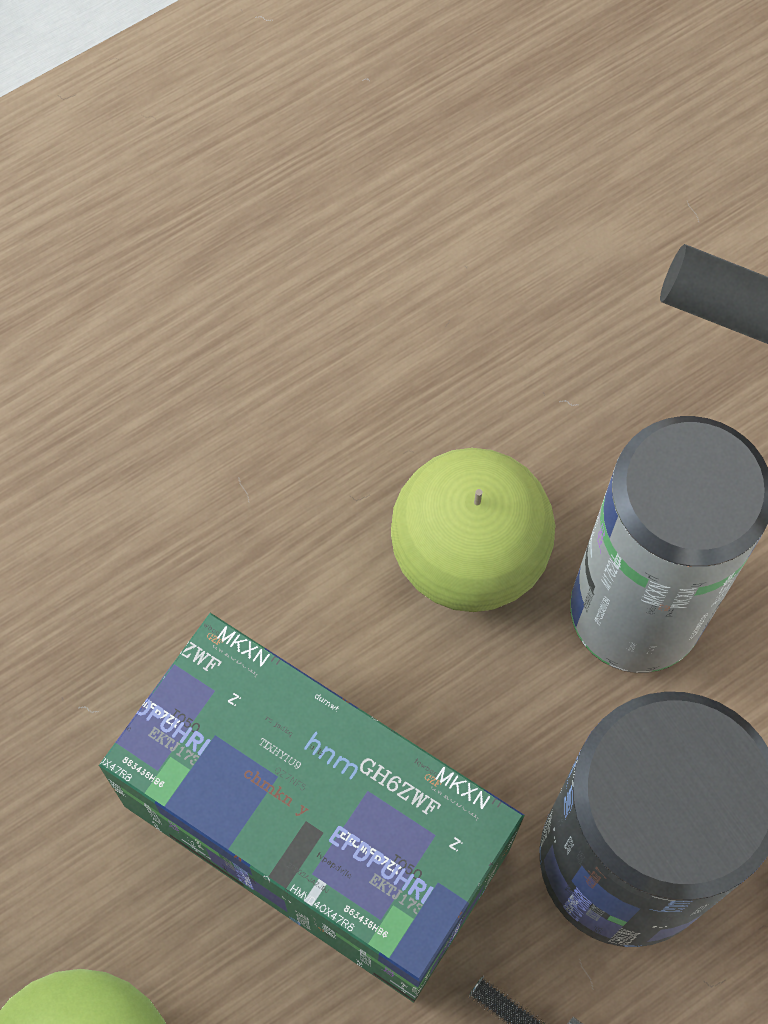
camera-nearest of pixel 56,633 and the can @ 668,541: the can @ 668,541
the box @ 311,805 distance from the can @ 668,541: 6 inches
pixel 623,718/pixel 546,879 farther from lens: pixel 546,879
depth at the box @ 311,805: 23 inches
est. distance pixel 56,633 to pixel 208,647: 4 inches
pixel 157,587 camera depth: 27 inches
